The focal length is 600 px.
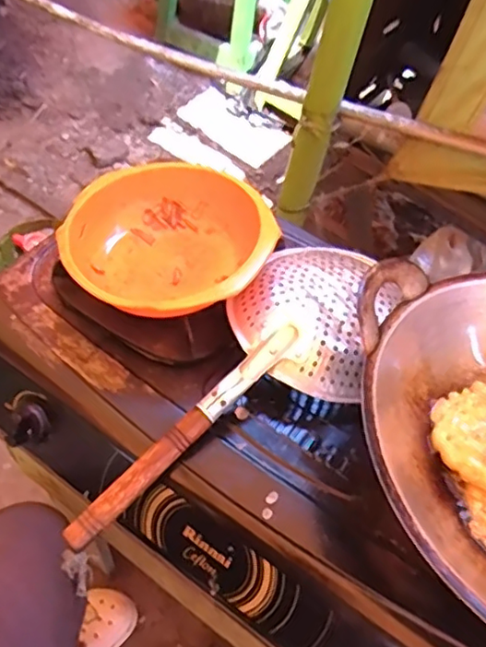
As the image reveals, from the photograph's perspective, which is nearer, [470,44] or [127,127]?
[470,44]

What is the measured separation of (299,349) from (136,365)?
6.31 inches

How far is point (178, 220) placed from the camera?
64.6cm

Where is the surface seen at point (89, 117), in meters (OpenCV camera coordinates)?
(-0.409, -0.548, 1.597)

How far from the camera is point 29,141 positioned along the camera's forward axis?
1.57 m

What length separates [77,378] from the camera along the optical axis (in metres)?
0.56

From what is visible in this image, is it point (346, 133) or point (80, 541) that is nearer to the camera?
point (80, 541)

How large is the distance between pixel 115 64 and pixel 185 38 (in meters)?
0.21

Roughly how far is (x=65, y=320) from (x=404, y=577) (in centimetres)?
39.7

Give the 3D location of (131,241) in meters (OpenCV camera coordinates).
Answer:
(-0.119, -0.087, 0.632)

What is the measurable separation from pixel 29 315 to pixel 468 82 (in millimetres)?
657

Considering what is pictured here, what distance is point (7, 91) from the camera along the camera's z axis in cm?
157.5

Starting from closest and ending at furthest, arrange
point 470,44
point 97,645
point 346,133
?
point 470,44
point 97,645
point 346,133

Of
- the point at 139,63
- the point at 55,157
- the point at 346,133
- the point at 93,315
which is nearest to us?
the point at 93,315

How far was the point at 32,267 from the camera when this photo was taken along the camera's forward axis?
0.64 metres

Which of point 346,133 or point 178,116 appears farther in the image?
point 178,116

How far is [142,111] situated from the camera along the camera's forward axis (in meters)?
1.58

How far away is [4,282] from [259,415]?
0.987 ft

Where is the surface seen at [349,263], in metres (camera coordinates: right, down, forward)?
(0.106, -0.060, 0.611)

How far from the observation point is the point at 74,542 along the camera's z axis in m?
0.47

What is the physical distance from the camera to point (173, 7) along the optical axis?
163.6 centimetres

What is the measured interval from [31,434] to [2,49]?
147.1cm

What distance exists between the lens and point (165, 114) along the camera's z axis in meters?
1.61
